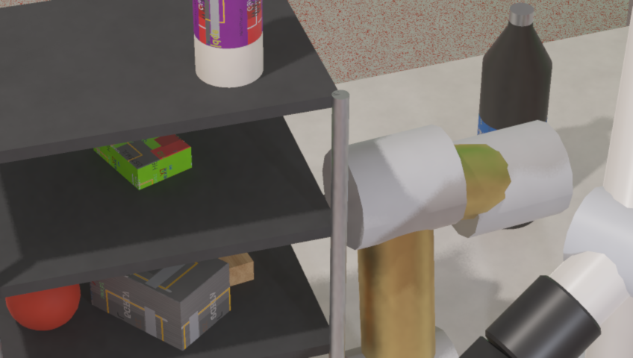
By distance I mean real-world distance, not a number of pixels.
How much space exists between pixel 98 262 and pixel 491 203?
427mm

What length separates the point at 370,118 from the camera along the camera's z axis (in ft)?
8.424

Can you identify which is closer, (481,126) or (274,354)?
(274,354)

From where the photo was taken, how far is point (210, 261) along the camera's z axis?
68.30 inches

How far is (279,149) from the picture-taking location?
1.742 meters

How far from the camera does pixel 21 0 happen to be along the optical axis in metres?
4.244

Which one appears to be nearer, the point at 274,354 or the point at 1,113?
the point at 1,113

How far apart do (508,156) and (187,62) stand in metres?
0.390

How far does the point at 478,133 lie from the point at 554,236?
172 millimetres

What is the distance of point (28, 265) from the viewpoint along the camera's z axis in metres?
1.597

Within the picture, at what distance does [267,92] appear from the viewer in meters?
1.564

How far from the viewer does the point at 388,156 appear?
1.710 m

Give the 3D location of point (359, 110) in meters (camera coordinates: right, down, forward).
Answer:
(0.062, -0.099, 2.584)

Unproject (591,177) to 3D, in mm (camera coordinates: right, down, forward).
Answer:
(376, -2, 2454)

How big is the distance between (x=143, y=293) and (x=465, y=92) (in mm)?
1015

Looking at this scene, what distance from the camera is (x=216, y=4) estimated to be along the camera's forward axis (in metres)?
1.520

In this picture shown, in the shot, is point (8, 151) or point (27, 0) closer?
point (8, 151)
